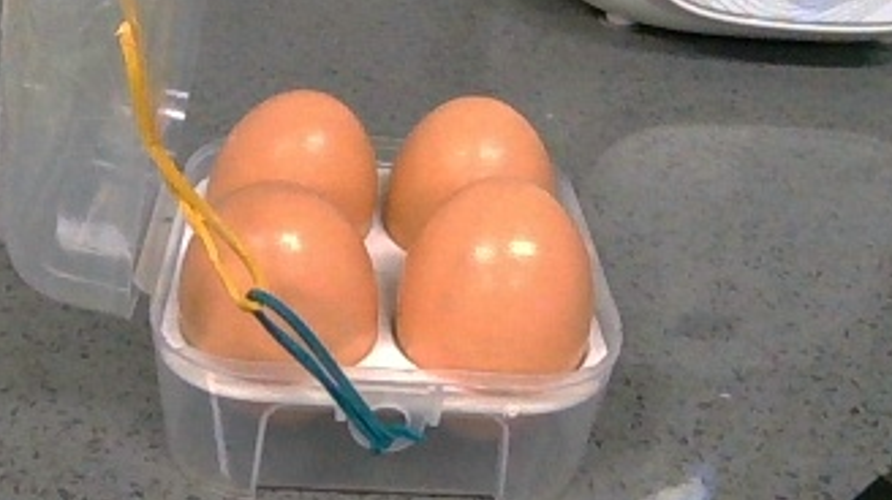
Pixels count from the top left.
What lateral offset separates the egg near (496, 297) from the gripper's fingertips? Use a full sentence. Laterally, the egg near (496, 297) lies away from the gripper tips by 0.027m right.
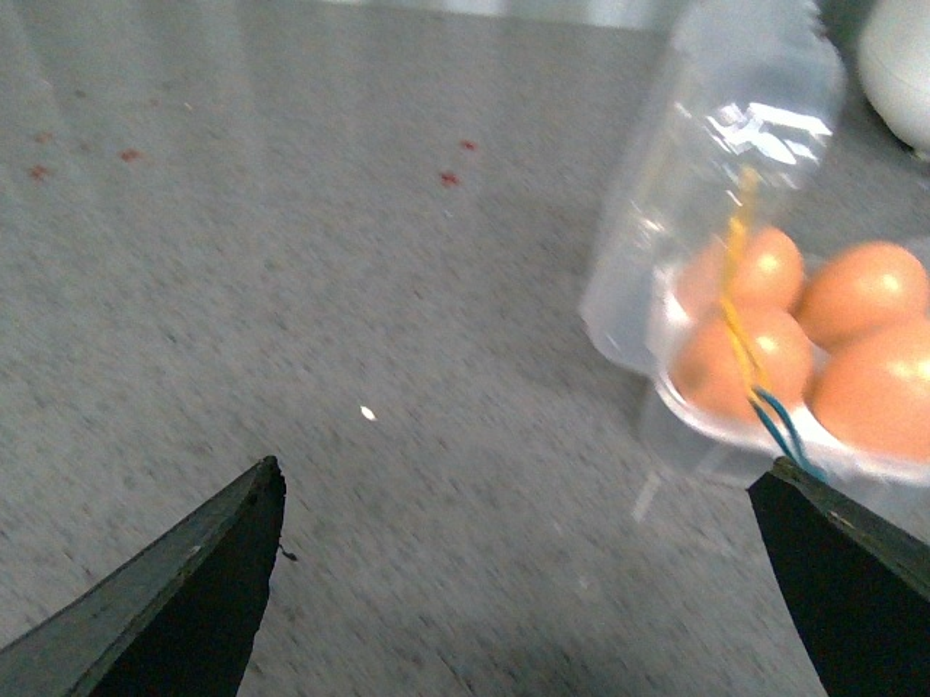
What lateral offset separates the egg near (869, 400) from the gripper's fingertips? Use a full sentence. Laterally, the egg near (869, 400) lies away from the gripper tips by 0.116m right.
